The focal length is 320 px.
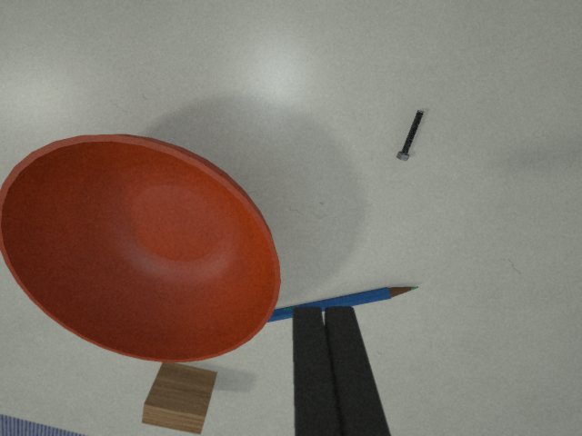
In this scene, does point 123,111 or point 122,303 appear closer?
point 123,111

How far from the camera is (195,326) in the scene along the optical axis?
21.9 cm

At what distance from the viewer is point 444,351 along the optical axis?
0.27m

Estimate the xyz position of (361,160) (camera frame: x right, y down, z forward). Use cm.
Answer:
(4.2, -3.4, 19.1)

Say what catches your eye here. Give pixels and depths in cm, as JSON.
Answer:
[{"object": "pencil", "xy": [345, 301], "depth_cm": 23.6}, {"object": "bolt", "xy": [410, 137], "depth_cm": 17.8}, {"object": "bowl", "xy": [139, 247], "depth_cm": 22.3}, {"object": "block", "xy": [179, 398], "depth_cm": 26.7}]

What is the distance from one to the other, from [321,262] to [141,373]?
8.36 inches

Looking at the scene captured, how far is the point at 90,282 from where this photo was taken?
0.689ft

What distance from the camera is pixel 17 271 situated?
0.576 feet

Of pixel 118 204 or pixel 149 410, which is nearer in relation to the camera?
pixel 118 204

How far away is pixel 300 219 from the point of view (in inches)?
8.35

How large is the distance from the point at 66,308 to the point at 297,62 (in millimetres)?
200

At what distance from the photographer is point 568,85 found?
16.6 centimetres

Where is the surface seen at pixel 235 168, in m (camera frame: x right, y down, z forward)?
(-0.034, -0.030, 0.196)

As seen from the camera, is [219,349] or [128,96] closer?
[128,96]

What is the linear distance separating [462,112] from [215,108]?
0.448ft

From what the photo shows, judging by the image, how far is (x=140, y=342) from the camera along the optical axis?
21.1cm

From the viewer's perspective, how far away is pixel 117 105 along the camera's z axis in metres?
0.18

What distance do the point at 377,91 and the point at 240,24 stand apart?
0.08 metres
